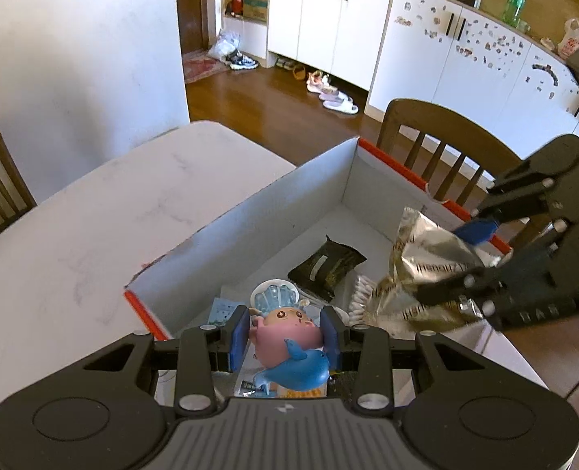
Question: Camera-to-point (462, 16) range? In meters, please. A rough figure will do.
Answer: 1.06 m

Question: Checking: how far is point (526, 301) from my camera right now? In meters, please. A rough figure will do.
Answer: 0.12 m

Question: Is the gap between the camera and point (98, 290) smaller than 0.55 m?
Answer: Yes

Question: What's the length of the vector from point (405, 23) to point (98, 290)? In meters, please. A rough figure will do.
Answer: 1.85 m

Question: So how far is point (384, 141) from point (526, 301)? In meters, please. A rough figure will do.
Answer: 0.59 m

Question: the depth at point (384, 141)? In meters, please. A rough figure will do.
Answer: 0.65 m

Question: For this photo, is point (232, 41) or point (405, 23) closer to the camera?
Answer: Point (405, 23)

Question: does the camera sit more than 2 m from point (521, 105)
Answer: No

